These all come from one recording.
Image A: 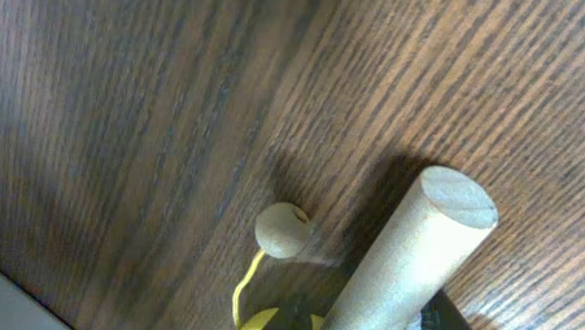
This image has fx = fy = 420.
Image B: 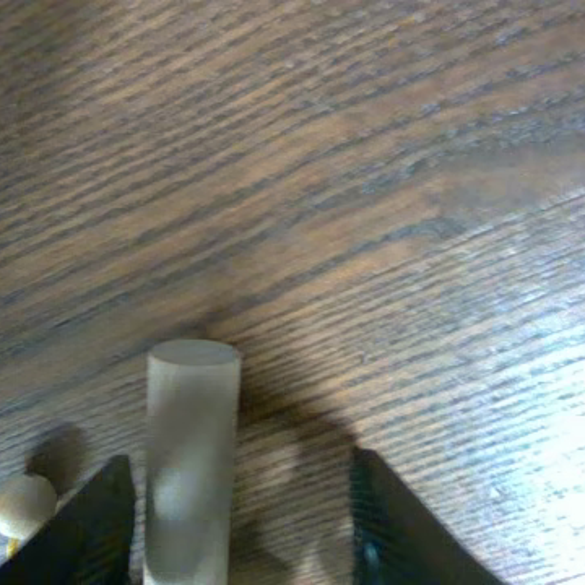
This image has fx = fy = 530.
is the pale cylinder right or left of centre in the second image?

Left

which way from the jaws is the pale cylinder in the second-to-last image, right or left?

Right

